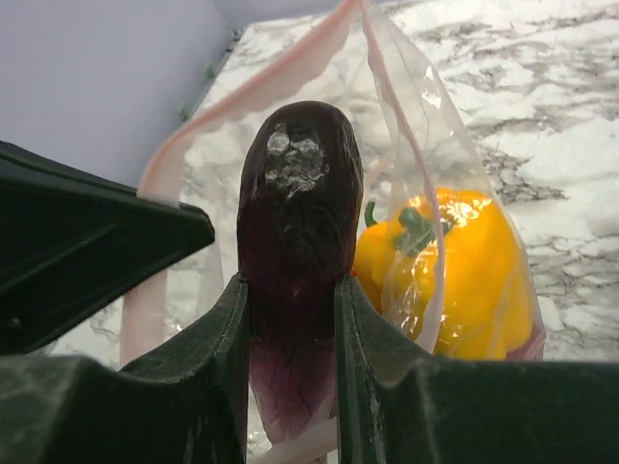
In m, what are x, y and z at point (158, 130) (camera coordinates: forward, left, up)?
(0.703, 0.255, 0.171)

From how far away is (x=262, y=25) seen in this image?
0.750m

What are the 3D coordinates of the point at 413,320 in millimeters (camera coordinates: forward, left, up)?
(160, -40, -34)

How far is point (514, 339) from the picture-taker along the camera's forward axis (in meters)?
0.163

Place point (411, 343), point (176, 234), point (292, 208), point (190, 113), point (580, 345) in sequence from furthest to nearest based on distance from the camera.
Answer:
point (190, 113) > point (580, 345) > point (176, 234) > point (292, 208) > point (411, 343)

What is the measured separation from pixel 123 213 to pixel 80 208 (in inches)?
0.53

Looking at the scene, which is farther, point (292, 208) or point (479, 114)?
point (479, 114)

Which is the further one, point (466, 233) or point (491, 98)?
point (491, 98)

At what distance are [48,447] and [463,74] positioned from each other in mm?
557

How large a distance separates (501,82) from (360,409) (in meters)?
0.502

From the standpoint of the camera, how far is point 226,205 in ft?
1.791

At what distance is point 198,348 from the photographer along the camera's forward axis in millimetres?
84

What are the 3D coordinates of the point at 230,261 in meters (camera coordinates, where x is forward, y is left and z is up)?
(0.496, 0.095, -0.035)

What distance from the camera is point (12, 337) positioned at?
0.137m

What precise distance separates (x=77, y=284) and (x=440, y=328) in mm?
134

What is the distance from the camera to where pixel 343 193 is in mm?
129

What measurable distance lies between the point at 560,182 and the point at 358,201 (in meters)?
0.335

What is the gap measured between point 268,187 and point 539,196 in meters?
0.350

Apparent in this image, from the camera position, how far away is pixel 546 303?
1.105ft

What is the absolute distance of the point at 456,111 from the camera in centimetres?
47.6

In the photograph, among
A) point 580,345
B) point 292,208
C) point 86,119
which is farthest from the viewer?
point 86,119

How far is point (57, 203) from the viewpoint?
0.446 feet

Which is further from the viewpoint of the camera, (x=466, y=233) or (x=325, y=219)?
(x=466, y=233)
